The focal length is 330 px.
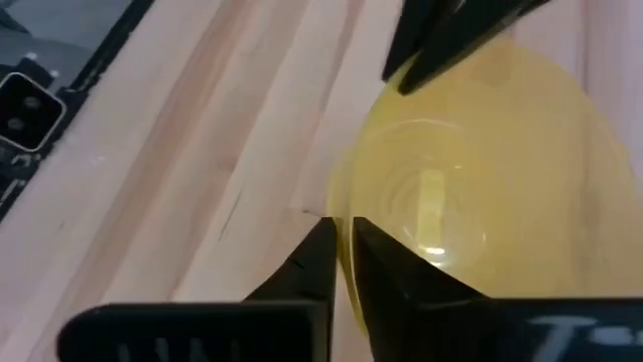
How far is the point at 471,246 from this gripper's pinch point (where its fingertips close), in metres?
0.078

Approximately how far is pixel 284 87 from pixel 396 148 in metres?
0.144

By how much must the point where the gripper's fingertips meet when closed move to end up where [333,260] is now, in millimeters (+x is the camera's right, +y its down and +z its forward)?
(-7, 0, -32)

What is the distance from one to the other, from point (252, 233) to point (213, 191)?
0.042 m

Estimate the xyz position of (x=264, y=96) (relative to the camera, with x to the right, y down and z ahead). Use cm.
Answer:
(-4.3, -6.8, 25.7)

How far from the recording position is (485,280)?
0.155 metres

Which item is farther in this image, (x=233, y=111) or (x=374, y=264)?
(x=233, y=111)

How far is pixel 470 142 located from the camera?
0.151 meters

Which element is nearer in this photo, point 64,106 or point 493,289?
point 493,289

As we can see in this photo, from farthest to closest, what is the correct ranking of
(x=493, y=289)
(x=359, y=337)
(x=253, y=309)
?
(x=359, y=337) → (x=493, y=289) → (x=253, y=309)

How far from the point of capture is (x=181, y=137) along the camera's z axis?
24.6cm

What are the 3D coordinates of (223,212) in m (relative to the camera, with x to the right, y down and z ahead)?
(-0.065, 0.020, 0.223)

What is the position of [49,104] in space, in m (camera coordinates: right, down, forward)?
(-0.193, -0.056, 0.233)

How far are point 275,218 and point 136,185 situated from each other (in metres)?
0.104

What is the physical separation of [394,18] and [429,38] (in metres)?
0.205

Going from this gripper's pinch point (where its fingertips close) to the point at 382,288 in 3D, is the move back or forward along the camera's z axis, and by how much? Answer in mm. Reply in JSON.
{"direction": "back", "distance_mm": 33}

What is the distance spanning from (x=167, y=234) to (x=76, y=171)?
0.089m

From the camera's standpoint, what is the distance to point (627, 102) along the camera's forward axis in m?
0.244

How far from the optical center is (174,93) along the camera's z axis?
26.1cm

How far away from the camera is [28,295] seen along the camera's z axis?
20.7 centimetres

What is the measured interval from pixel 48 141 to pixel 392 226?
25.4 cm

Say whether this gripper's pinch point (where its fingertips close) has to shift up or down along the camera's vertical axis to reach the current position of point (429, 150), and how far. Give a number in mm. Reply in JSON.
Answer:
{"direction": "up", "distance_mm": 33}

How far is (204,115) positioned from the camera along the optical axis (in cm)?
25.3

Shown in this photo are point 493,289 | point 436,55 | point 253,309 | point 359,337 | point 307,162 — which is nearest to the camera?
point 253,309

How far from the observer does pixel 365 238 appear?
8.9 cm

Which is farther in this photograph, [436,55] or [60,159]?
[60,159]

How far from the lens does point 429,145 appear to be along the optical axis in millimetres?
147
